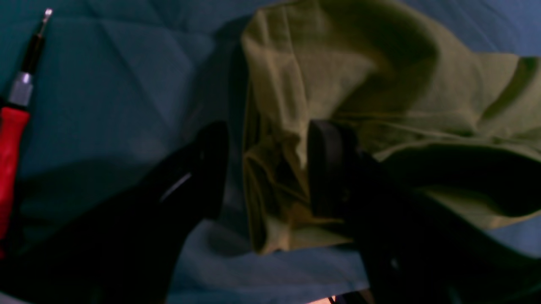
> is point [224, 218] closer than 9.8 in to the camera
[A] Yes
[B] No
[A]
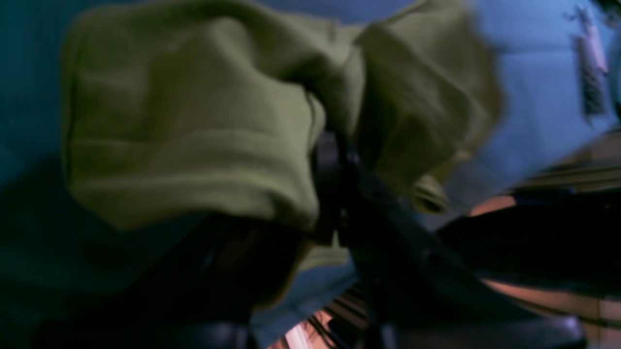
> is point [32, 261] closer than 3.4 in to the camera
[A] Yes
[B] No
[B]
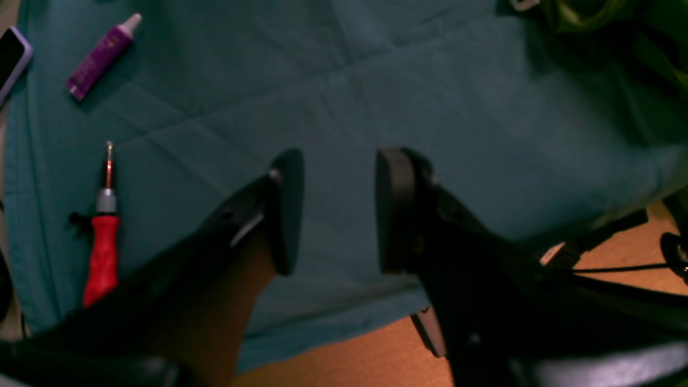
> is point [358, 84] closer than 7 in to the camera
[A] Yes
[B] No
[B]
